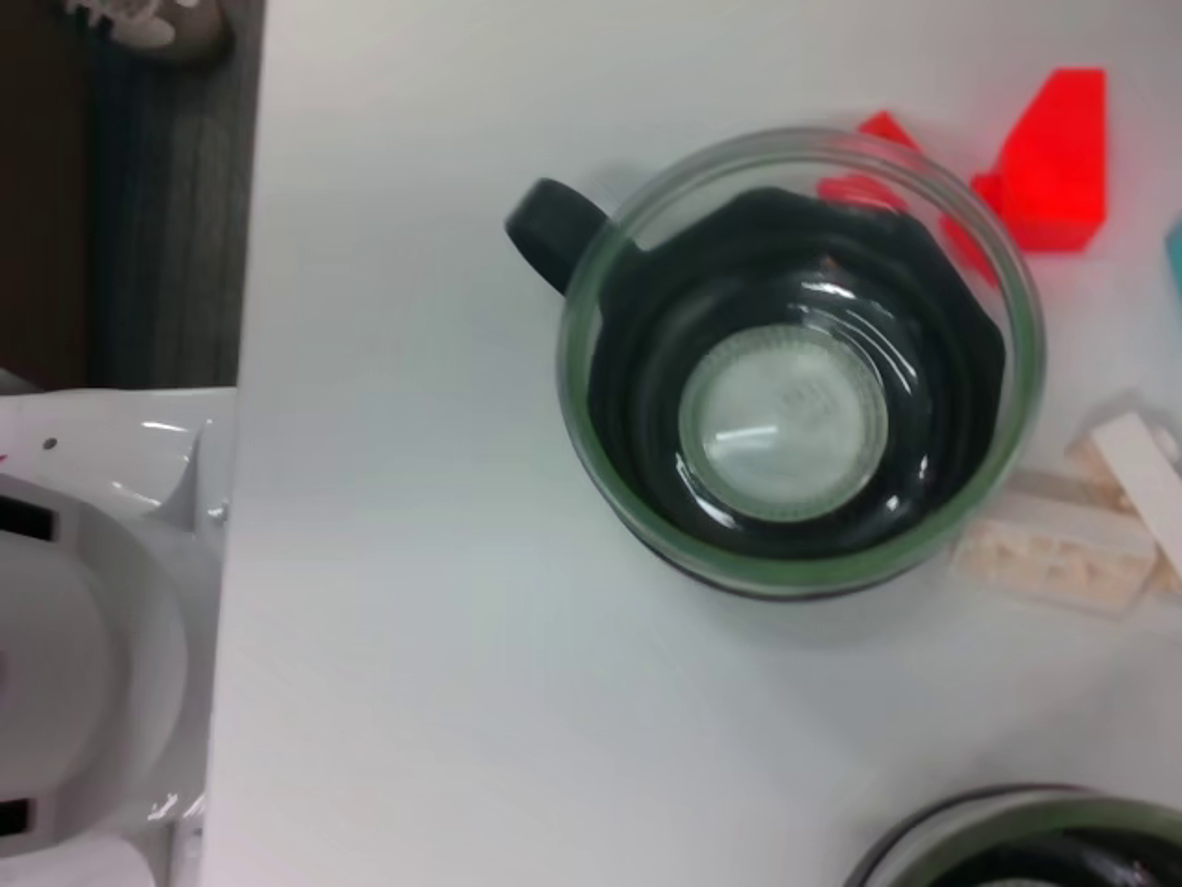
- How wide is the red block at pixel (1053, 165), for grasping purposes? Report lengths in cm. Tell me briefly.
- Probably around 1.9 cm.
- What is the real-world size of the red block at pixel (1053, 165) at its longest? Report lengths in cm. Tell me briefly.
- It's 3.3 cm long.
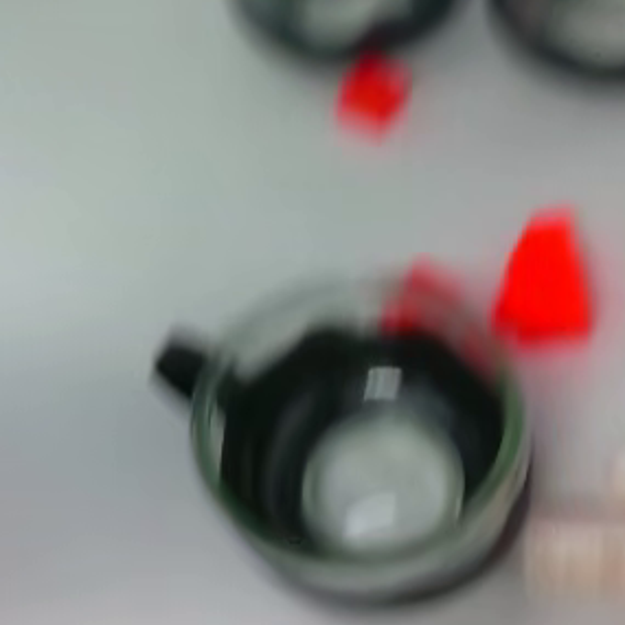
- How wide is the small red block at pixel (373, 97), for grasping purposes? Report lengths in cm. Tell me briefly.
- Probably around 2.1 cm.
